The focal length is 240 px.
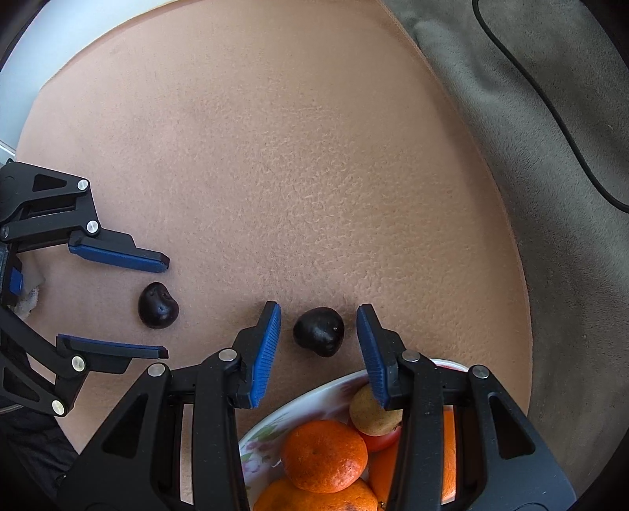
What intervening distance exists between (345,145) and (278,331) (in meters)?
0.112

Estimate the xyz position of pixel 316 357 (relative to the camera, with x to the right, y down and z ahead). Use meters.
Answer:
(0.000, 0.060, 0.123)

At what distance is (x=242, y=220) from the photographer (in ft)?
0.408

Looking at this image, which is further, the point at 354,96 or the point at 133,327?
the point at 354,96

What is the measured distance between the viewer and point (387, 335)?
0.089 meters

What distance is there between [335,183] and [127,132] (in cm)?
15.0

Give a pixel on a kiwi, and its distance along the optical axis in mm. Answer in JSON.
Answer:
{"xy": [372, 413], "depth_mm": 84}

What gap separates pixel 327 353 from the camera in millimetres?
109

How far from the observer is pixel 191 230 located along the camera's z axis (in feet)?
0.392

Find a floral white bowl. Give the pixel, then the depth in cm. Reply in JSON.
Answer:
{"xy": [271, 425], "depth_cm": 8.8}

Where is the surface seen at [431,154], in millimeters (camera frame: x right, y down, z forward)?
(80, -65, 144)

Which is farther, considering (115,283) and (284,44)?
(284,44)

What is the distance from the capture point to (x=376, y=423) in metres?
0.083

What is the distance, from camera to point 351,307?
12.9 cm

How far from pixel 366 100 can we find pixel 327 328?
14.6cm

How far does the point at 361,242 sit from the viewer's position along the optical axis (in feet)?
0.435

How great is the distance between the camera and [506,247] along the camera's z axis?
0.141 m

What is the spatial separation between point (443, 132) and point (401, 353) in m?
0.155

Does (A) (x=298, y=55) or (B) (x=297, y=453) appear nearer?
(B) (x=297, y=453)
